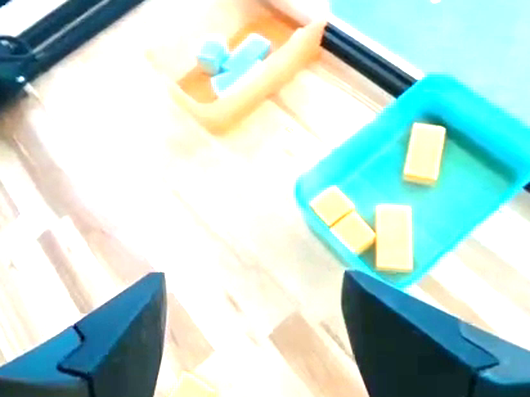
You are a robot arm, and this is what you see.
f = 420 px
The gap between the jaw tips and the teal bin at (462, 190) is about 14.6 inches.
